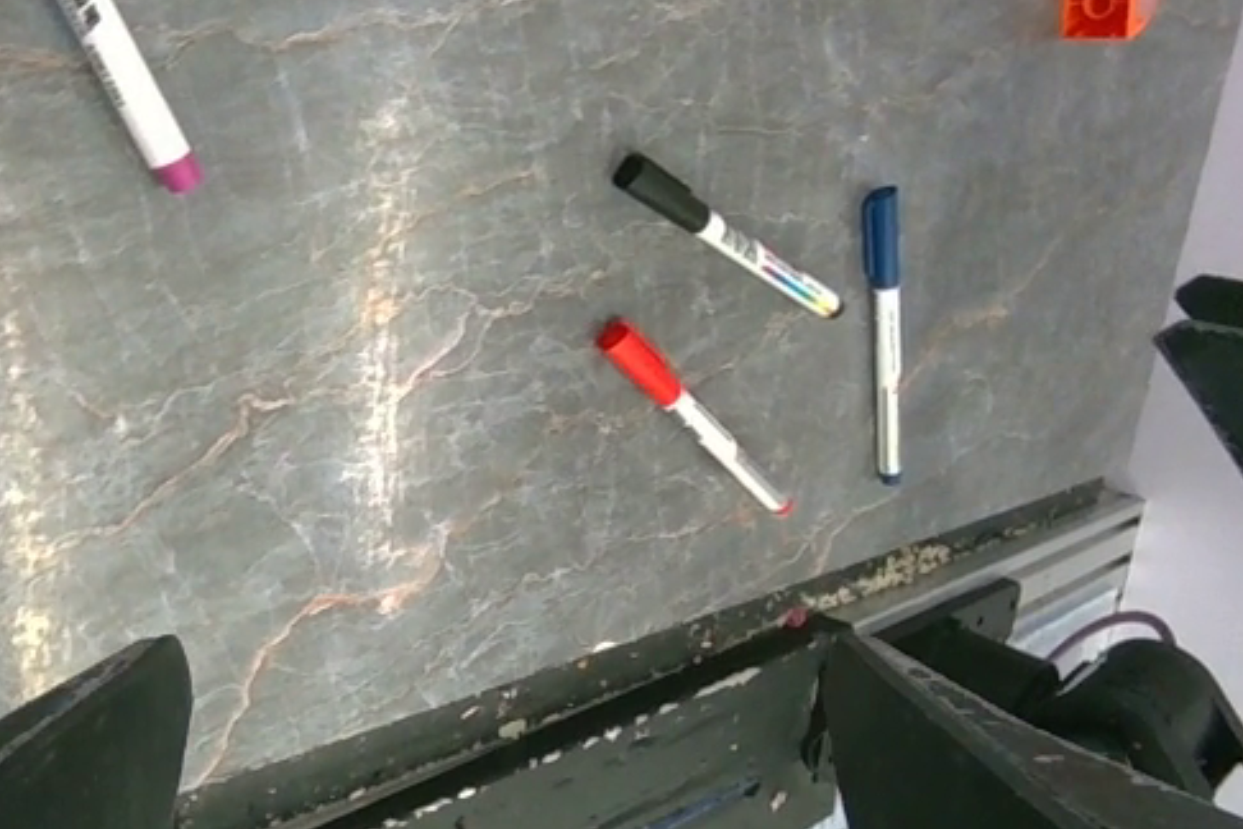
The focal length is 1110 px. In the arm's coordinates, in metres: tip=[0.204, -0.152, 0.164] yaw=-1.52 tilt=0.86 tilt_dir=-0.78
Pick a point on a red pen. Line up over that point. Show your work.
Red pen: at (625, 346)
Going straight down, the gripper lands at: (74, 419)
Error right in the picture ≈ 0.180 m
Error up in the picture ≈ -0.005 m (measured in the arm's xy plane; from this camera angle, the point appears above the landing spot)
Picture right, in the arm's axes = (cos(yaw), sin(yaw)) = (cos(-1.52), sin(-1.52)) = (0.051, -0.999)
Picture up, in the arm's axes = (-sin(yaw), cos(yaw)) = (0.999, 0.051)
Move = error right · picture right + error up · picture up = 0.180 · (0.051, -0.999) + (-0.005) · (0.999, 0.051) = (0.004, -0.180) m
New position = tip + move = (0.204, -0.152) + (0.004, -0.180) = (0.208, -0.332) m
Length of the move = √(0.004² + (-0.180)²) = 0.180 m
Lined up before the move (within 0.02 m)? 0.180 ≥ 0.02, so no
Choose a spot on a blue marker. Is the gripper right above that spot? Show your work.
Blue marker: at (881, 205)
Going straight down, the gripper lands at: (74, 419)
Error right in the picture ≈ 0.329 m
Error up in the picture ≈ 0.032 m
Picture right, in the arm's axes = (cos(yaw), sin(yaw)) = (cos(-1.52), sin(-1.52)) = (0.051, -0.999)
Picture up, in the arm's axes = (-sin(yaw), cos(yaw)) = (0.999, 0.051)
Move = error right · picture right + error up · picture up = 0.329 · (0.051, -0.999) + 0.032 · (0.999, 0.051) = (0.049, -0.327) m
New position = tip + move = (0.204, -0.152) + (0.049, -0.327) = (0.253, -0.479) m
Length of the move = √(0.049² + (-0.327)²) = 0.331 m
Lined up (within 0.02 m)? 0.331 ≥ 0.02, so no
